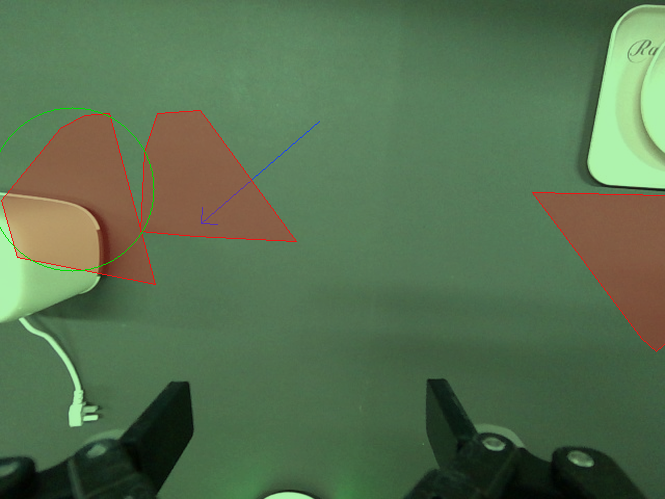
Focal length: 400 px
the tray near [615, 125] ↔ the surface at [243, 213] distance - 20.5in
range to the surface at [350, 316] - 23.7in
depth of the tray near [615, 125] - 21.1in
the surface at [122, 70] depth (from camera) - 21.5in
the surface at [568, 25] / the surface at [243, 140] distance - 17.8in
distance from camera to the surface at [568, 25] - 20.3in
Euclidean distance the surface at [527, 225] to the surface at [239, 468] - 23.3in
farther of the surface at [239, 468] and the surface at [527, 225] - the surface at [239, 468]
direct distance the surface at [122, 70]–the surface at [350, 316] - 18.5in
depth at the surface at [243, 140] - 22.0in
